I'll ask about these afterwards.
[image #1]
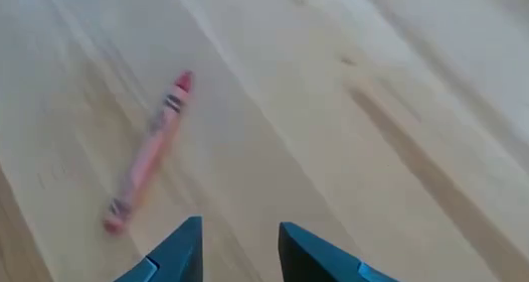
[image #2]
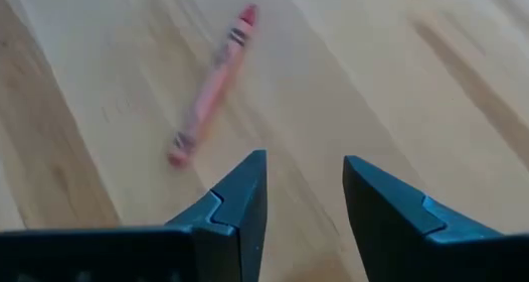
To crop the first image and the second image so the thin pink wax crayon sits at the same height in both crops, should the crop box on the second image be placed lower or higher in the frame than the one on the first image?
higher
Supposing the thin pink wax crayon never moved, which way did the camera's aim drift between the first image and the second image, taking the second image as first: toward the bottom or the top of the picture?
the top
